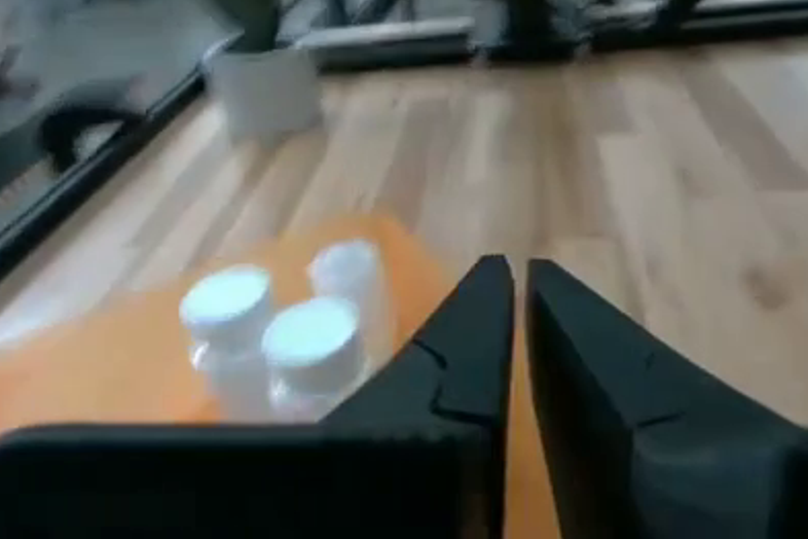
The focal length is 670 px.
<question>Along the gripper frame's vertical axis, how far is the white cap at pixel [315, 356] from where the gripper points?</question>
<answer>Down by 7.6 centimeters</answer>
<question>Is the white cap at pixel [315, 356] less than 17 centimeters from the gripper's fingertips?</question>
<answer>Yes</answer>
